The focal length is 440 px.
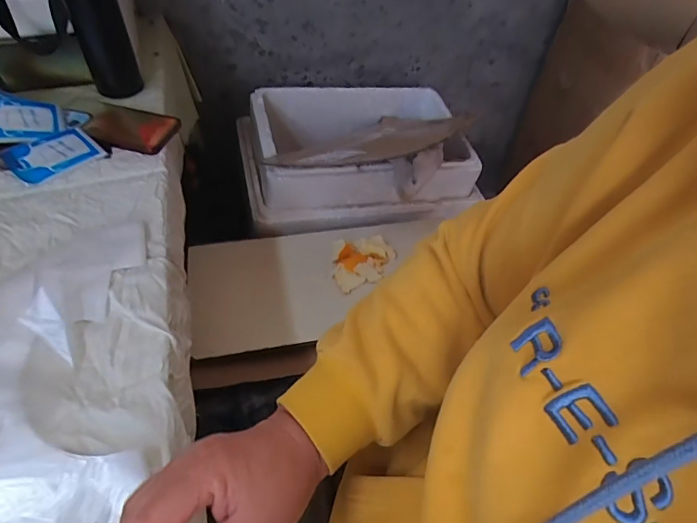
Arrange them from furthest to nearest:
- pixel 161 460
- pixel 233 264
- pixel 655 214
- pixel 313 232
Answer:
1. pixel 313 232
2. pixel 233 264
3. pixel 161 460
4. pixel 655 214

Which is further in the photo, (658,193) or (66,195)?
(66,195)

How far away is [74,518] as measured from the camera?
318mm

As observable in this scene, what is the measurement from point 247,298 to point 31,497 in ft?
1.36

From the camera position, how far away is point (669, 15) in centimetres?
98.5

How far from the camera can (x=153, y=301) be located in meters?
0.43

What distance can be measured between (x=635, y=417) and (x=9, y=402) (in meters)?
0.41

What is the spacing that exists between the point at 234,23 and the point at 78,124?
405 mm

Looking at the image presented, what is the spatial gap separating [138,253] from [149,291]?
49 millimetres

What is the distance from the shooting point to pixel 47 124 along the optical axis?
559 mm

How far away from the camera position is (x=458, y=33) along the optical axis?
40.27 inches

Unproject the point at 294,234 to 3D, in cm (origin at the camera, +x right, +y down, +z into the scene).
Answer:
(-9.9, -5.0, 82.6)

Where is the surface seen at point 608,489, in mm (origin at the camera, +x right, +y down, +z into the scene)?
(89, 78, 150)

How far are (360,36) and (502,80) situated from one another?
0.41 metres

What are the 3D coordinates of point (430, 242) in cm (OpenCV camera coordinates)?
(6.9, -1.6, 36.7)

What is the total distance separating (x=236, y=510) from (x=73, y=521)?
5.68 inches

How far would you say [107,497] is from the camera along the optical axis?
1.057 ft

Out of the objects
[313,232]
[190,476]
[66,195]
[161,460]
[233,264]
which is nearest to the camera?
[190,476]

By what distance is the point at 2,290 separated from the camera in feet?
1.35

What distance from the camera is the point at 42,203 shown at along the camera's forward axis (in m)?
0.50

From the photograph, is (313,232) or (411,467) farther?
(313,232)

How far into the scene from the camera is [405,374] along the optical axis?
31.8cm

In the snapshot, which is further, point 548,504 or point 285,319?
point 285,319
